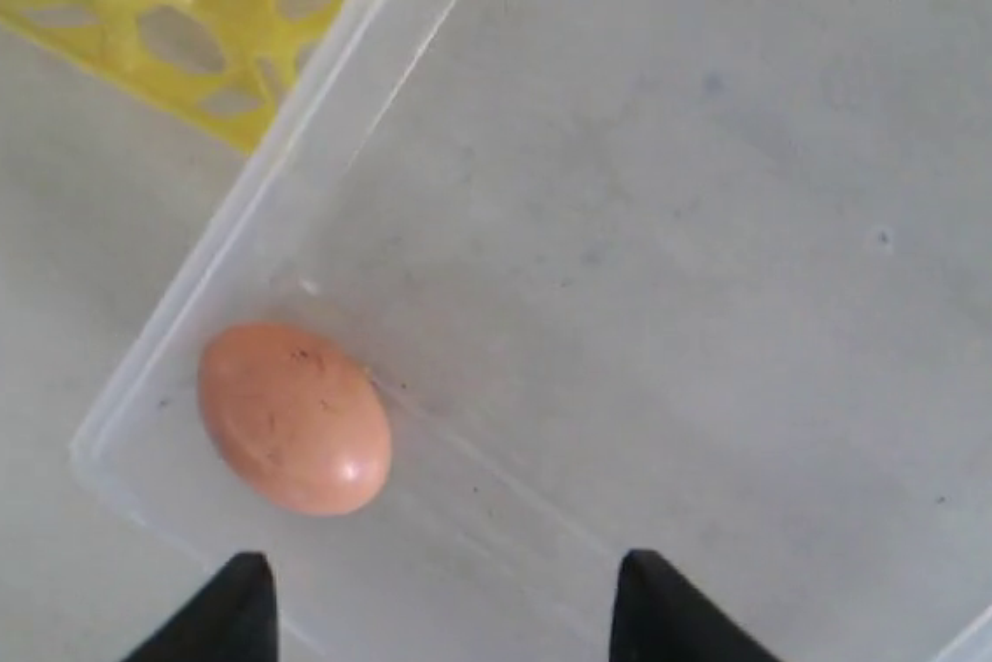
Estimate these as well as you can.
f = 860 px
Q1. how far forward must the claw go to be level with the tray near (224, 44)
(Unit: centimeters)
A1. About 15.5cm

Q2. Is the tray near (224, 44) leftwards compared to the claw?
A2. Yes

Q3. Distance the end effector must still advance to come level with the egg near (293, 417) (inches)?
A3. About 3.6in

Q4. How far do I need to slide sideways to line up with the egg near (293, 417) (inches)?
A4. Left by 1.4in

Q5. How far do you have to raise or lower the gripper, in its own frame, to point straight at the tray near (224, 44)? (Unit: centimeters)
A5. Up by 7.6cm

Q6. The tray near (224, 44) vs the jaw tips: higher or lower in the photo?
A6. Higher

